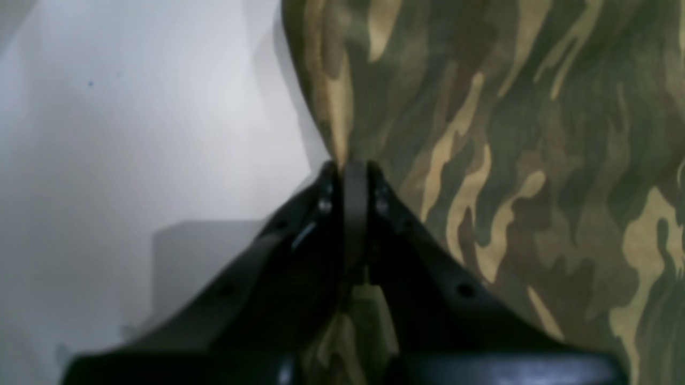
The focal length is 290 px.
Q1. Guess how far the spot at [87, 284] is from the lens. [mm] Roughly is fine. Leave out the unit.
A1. 123

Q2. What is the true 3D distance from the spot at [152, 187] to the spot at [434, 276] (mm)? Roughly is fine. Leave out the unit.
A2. 117

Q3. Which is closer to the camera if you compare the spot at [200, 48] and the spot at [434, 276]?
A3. spot at [434, 276]

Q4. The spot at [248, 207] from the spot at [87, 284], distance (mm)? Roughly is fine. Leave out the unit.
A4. 78

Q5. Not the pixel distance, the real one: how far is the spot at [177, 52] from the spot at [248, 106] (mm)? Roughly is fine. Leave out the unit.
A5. 37

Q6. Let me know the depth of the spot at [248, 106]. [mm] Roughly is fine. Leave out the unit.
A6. 118

